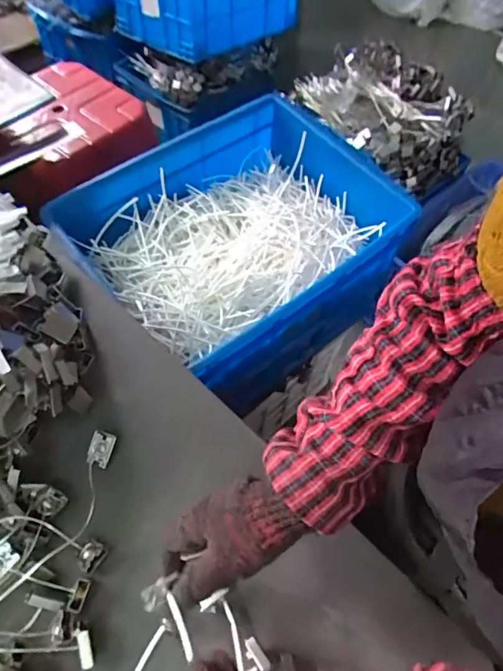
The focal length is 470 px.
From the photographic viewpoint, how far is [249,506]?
38.4 cm

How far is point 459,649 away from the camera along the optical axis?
44.0 cm

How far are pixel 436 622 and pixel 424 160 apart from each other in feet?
4.15

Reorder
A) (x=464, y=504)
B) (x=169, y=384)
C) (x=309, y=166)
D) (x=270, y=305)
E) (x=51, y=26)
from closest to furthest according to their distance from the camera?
1. (x=464, y=504)
2. (x=169, y=384)
3. (x=270, y=305)
4. (x=309, y=166)
5. (x=51, y=26)

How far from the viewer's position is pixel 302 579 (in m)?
0.49

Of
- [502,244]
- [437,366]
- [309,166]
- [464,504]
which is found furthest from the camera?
[309,166]

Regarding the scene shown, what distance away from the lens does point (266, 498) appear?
381 millimetres

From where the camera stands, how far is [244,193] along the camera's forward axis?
973 millimetres

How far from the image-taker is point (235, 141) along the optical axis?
1.05m

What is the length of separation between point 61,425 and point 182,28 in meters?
1.52

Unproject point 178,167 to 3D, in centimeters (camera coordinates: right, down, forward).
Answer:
(-14.8, -33.9, 95.4)

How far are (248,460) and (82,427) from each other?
0.652 ft

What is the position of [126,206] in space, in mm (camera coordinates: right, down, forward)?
(-228, -236, 862)

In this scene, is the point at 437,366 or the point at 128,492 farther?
the point at 128,492

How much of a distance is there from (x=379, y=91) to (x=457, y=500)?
56.63 inches

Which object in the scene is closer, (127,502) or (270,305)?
(127,502)

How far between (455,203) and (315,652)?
1.50 metres

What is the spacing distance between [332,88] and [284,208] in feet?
2.24

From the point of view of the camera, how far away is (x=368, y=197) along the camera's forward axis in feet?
3.04

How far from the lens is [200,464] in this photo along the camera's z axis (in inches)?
22.15

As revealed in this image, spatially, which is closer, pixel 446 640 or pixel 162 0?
pixel 446 640

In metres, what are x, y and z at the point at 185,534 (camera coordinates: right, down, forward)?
(-0.054, 0.164, 0.389)

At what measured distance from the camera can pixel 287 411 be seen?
4.203 ft
